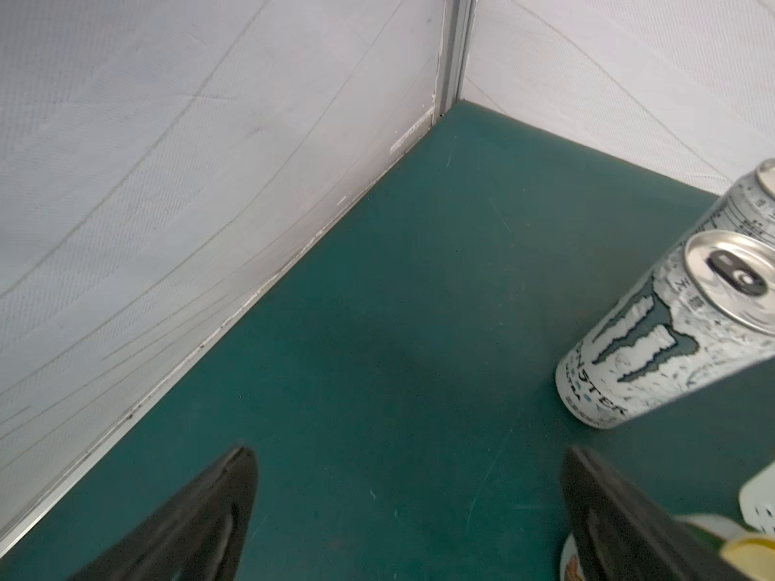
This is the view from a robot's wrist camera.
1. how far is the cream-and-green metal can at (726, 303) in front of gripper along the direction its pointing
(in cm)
Roughly 5.6 centimetres.
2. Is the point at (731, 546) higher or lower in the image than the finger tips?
The point at (731, 546) is lower in the image.
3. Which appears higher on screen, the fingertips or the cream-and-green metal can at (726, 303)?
The cream-and-green metal can at (726, 303) is higher in the photo.
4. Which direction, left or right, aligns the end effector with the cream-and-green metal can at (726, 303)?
Right, judging by the image.
